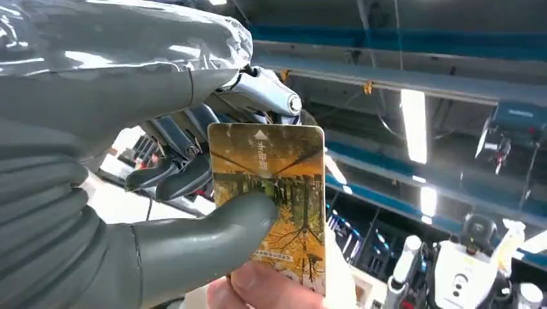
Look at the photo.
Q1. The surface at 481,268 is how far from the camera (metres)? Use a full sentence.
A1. Looking through the camera, the surface at 481,268 is about 1.471 metres away.

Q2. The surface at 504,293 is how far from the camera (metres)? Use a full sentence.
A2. Looking through the camera, the surface at 504,293 is about 1.441 metres away.

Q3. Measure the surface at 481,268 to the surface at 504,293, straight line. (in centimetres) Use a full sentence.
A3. A straight line from the surface at 481,268 to the surface at 504,293 would be 15.6 centimetres long.

